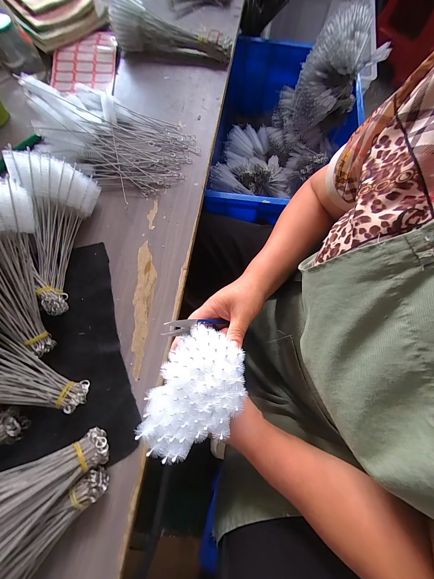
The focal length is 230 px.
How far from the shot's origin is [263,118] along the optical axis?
0.920 metres

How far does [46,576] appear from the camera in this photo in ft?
0.849

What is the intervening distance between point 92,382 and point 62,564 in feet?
0.609

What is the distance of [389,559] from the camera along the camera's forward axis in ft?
0.699

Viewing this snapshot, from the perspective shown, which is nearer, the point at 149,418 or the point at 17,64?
the point at 149,418

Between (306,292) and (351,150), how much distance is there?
0.574 ft

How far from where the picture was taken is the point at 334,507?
0.786ft

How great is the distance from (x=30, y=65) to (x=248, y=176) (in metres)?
0.493

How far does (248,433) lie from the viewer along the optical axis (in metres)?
0.280

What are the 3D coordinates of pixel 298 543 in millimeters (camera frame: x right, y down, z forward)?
(96, 295, 269)

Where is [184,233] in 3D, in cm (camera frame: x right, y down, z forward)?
(-5.2, -8.9, 36.7)

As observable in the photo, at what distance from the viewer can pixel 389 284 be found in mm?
164

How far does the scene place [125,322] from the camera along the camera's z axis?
12.99 inches

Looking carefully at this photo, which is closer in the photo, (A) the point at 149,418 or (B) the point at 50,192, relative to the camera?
(A) the point at 149,418

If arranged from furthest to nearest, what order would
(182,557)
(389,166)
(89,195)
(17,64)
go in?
1. (182,557)
2. (17,64)
3. (89,195)
4. (389,166)

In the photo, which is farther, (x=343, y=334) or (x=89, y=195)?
(x=89, y=195)

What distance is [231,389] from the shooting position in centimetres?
24.3

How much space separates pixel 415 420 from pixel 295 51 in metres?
0.994

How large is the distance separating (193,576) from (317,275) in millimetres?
898

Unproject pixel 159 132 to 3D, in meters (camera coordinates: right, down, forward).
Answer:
(-0.102, -0.282, 0.413)

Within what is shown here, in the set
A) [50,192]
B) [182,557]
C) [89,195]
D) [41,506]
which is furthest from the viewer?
[182,557]

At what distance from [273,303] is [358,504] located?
0.262 m

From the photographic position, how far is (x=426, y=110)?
6.59 inches
